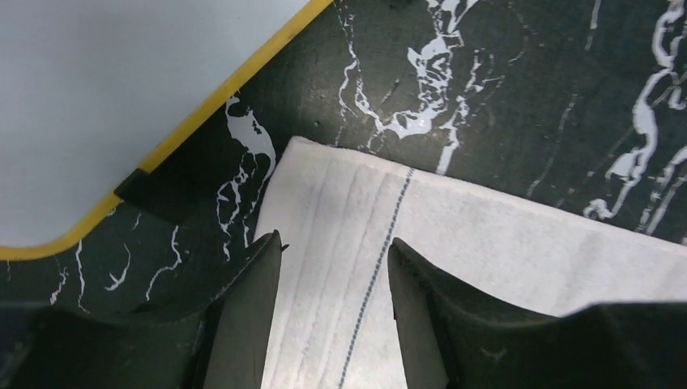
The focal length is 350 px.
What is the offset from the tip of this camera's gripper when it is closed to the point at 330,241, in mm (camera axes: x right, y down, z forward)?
(-2, 5, 42)

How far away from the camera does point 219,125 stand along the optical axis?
0.539 feet

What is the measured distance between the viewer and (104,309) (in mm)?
182

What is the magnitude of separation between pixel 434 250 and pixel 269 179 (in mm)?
102

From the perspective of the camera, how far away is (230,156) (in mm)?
169

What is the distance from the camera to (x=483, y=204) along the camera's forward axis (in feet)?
0.652

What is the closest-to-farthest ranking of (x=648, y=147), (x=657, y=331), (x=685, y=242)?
1. (x=657, y=331)
2. (x=648, y=147)
3. (x=685, y=242)

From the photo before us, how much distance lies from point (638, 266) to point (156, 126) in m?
0.297

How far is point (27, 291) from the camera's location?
0.173 m

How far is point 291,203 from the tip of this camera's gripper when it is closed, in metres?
0.042

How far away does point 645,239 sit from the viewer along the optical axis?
0.740 ft

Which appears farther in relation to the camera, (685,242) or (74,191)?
(685,242)

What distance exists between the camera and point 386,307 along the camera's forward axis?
20.9cm

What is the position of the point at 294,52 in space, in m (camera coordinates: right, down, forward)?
(-0.020, -0.067, 0.160)

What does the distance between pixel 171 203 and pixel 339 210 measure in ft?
0.271

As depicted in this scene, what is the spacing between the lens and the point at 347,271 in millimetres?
198

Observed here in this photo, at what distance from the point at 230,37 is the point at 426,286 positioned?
0.348 feet

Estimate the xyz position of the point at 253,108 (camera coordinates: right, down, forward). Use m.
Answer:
(-0.039, -0.042, 0.164)

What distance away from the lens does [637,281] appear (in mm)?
235

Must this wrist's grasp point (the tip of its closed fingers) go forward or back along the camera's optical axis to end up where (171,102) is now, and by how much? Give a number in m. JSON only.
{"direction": "back", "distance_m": 0.022}

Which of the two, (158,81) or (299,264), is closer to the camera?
(158,81)

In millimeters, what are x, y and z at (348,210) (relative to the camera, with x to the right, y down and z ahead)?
(6, 7, 187)

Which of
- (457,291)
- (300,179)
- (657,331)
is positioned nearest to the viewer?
(657,331)

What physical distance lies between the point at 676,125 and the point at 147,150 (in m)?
0.281

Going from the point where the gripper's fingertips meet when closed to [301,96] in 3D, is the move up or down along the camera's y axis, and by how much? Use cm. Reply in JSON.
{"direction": "up", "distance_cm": 6.7}

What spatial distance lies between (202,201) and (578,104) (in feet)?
0.678

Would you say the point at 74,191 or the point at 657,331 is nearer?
the point at 657,331
